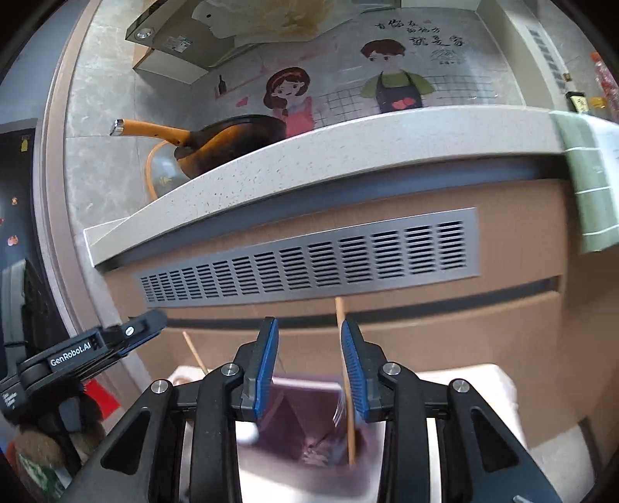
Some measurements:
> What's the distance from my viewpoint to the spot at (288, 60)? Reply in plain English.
Estimated at 67.6 cm.
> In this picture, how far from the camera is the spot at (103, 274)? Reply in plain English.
Roughly 47.2 cm.
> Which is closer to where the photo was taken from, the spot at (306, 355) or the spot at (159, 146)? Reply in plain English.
Looks like the spot at (306, 355).
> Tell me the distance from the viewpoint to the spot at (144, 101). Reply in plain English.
Looks like 58.2 cm.
